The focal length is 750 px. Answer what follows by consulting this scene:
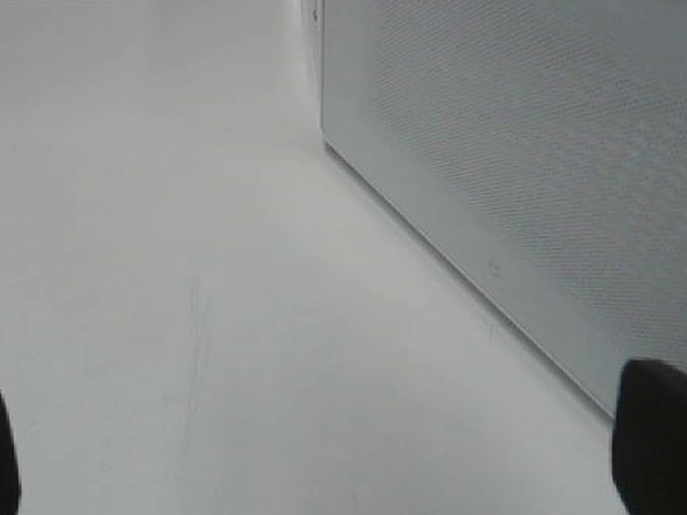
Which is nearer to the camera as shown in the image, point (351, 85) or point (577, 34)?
point (577, 34)

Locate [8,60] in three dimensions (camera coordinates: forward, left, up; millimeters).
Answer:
(601, 269, 158)

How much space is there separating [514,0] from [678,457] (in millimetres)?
259

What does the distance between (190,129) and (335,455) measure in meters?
0.276

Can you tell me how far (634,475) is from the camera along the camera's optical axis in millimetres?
118

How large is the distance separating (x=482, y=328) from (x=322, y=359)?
0.093 metres

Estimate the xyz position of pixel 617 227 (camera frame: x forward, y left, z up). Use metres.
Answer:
(0.331, -0.118, 0.013)

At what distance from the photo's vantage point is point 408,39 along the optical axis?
1.303ft

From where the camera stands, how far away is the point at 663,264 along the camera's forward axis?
1.045ft

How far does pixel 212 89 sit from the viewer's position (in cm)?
57.9

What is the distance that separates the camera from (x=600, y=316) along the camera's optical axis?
1.203ft

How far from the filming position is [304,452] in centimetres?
38.4

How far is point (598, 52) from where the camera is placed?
11.79 inches

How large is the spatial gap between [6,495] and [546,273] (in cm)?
31.2

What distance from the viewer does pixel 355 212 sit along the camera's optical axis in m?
0.495

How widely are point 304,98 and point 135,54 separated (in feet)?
0.493

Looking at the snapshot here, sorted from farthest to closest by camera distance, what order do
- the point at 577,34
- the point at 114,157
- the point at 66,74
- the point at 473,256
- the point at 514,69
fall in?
the point at 66,74 → the point at 114,157 → the point at 473,256 → the point at 514,69 → the point at 577,34

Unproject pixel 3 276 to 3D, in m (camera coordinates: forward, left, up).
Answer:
(0.455, 0.206, -0.012)

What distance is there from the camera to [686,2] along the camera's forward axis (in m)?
0.260

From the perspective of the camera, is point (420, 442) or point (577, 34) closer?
point (577, 34)

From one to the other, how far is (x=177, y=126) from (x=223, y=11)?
0.156 meters

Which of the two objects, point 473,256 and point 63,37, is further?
point 63,37

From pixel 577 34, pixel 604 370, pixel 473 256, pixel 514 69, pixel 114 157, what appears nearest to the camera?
pixel 577 34
